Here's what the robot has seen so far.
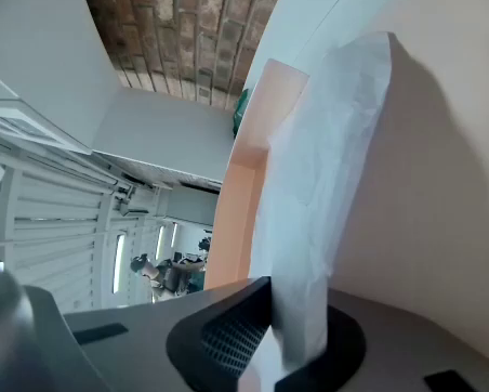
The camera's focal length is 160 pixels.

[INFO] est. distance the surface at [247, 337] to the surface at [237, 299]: 27 mm.
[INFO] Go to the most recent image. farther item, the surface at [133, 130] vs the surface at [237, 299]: The surface at [133, 130].
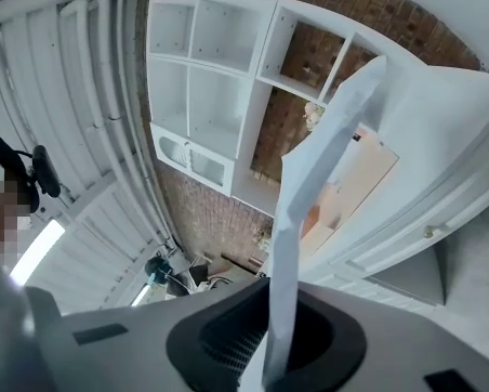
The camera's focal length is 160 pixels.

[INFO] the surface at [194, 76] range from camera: 687 mm.
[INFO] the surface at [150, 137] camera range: 1659 mm.
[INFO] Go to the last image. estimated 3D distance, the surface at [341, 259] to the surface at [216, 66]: 843 mm.
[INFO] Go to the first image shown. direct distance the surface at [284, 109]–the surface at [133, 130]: 490 mm.
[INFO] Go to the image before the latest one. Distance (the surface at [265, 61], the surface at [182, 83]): 368 mm.
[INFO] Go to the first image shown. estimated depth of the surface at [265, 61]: 294 mm.
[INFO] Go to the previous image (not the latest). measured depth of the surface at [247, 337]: 77 mm.
